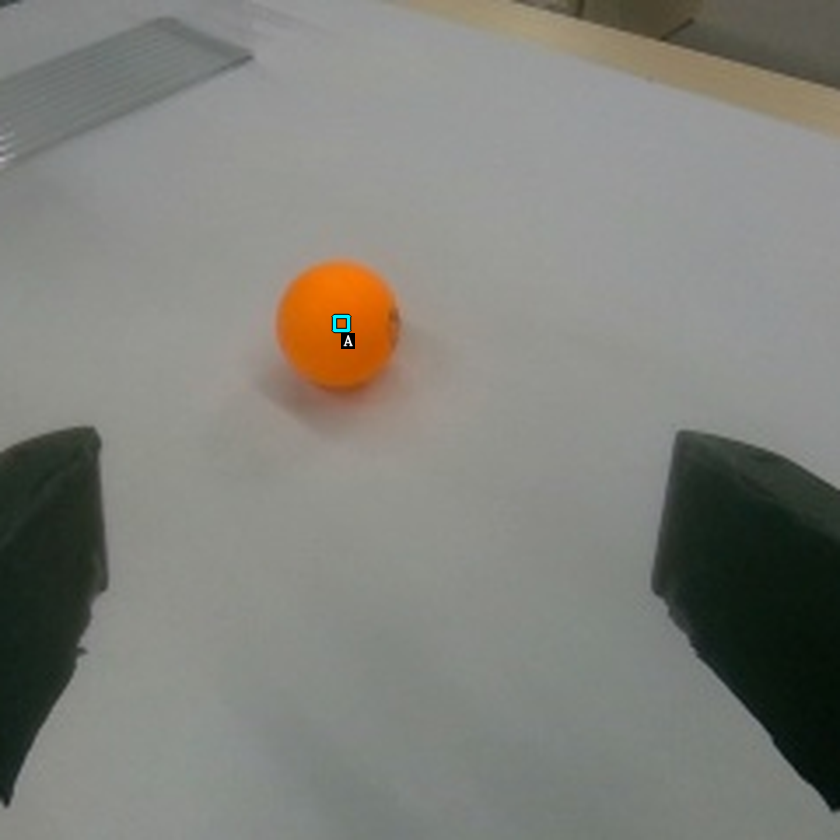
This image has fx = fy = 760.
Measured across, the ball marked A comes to 4 cm.
